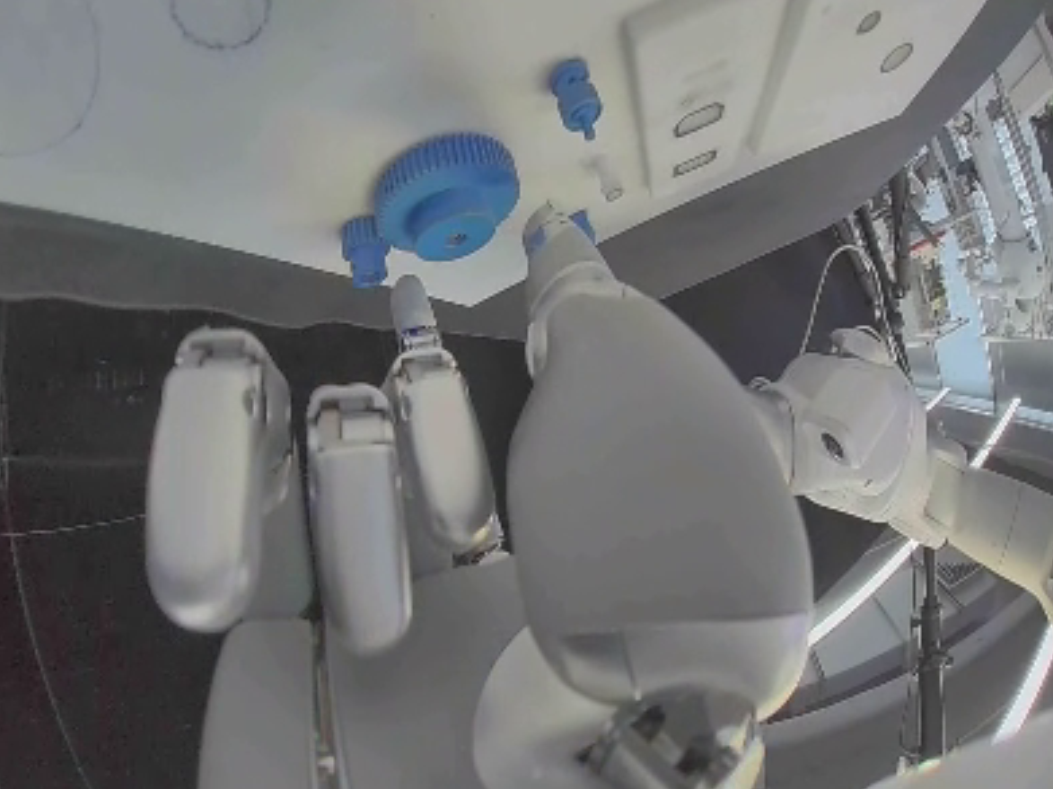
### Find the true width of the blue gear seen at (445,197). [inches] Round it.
Approximately 2 in

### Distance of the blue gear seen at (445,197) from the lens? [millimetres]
Approximately 128 mm

